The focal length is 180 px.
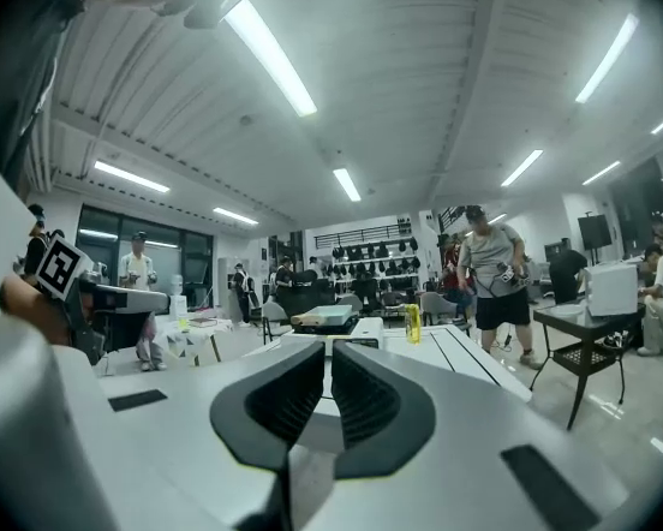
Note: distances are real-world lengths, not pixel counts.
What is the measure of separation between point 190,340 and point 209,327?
0.672 ft

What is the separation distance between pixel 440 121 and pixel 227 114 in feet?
8.524

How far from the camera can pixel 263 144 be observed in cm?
212.0

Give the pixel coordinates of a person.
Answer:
(494, 274)

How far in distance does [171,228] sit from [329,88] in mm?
4804

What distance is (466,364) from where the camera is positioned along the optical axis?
1.352 feet

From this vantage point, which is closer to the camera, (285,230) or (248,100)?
(248,100)

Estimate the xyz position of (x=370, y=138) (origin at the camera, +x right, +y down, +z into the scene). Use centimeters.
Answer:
(53.6, -173.5, 212.8)

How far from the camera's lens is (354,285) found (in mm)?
3702

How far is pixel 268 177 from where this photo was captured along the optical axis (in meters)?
2.923

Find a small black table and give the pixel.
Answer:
(598, 334)

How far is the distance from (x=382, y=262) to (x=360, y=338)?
334.7cm

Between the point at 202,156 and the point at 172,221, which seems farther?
the point at 172,221

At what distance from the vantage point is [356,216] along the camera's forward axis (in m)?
4.104

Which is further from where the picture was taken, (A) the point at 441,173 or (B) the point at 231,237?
(B) the point at 231,237

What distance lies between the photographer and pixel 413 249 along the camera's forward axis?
3664 mm

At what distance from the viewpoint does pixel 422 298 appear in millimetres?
1981

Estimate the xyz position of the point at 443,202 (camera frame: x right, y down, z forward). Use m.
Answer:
(2.638, -1.452, 3.696)

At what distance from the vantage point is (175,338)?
1115 mm
